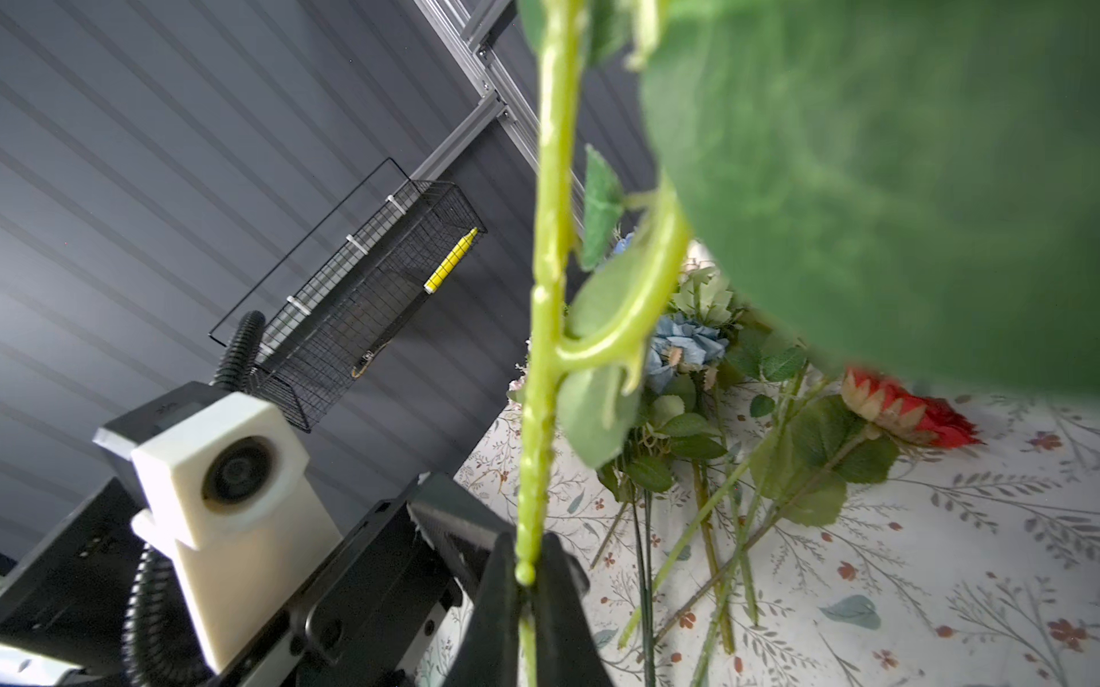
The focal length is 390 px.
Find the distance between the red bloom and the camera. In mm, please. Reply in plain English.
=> The camera is separated from the red bloom by 275 millimetres.
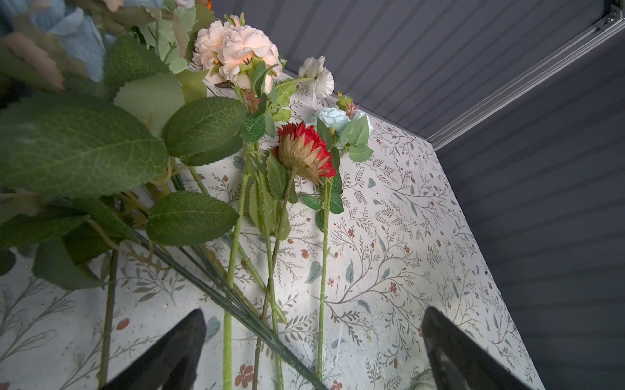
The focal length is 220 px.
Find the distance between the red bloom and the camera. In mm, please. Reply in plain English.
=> The camera is separated from the red bloom by 280 millimetres.
